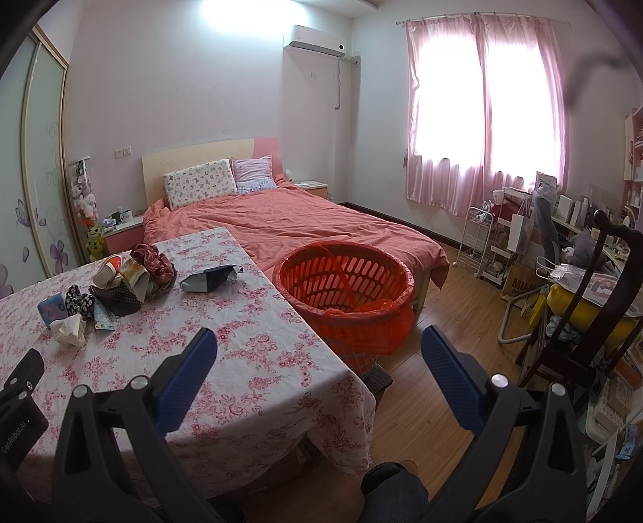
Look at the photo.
am i right that the spot at pixel 150,273 is further from camera than the spot at pixel 182,139
Answer yes or no.
=> no
Where along the depth axis is the spot at pixel 118,186, counting from the camera?
=> From the lens, the spot at pixel 118,186 is about 1.70 m away.
Is the spot at pixel 466,346 located more distant from the camera compared to the spot at pixel 373,341? Answer yes or no.
=> yes
Depth of the spot at pixel 229,216 from the viewer?
=> From the viewpoint of this photo, the spot at pixel 229,216 is 1.67 m away.
distance the spot at pixel 182,139 and the spot at pixel 373,341
=> The distance from the spot at pixel 182,139 to the spot at pixel 373,341 is 2.50 m.
what depth is the spot at pixel 401,148 at
=> Seen from the camera, the spot at pixel 401,148 lies at a depth of 2.58 m.
Checking: how far is the spot at pixel 401,148 from the spot at pixel 466,346?
=> The spot at pixel 466,346 lies at a distance from the spot at pixel 401,148 of about 2.30 m.
Please estimate how far the spot at pixel 118,186 lies from the spot at pixel 150,273.
=> From the spot at pixel 118,186 to the spot at pixel 150,273 it is 2.23 m.
